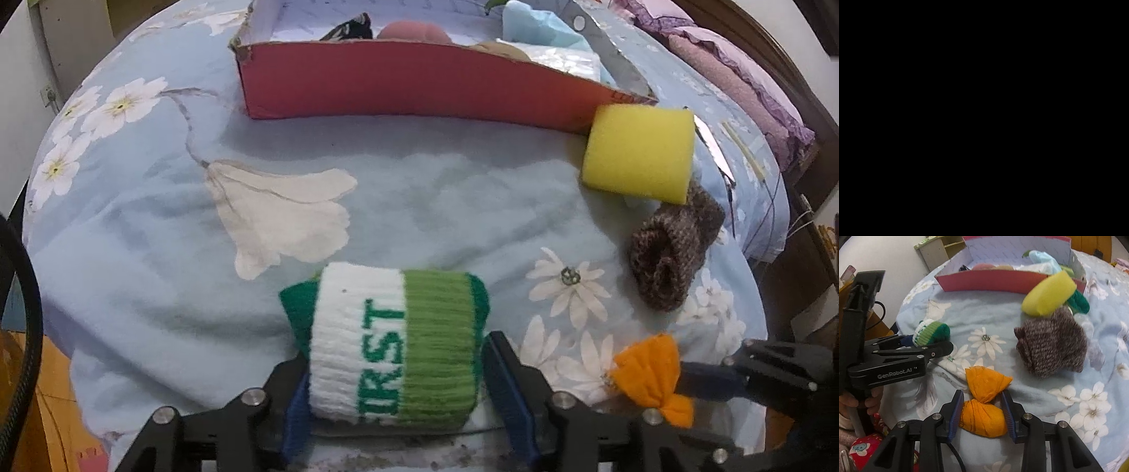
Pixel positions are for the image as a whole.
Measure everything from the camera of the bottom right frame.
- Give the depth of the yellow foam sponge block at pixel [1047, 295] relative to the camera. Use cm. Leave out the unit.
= 9.2
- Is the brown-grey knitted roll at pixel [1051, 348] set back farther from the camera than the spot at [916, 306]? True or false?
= false
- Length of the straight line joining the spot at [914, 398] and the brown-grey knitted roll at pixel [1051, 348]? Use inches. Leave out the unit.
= 6.5
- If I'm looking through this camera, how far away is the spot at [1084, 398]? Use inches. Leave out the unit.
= 3.7
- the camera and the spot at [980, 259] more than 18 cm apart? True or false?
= true
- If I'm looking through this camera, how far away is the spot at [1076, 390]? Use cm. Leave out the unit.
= 10.3
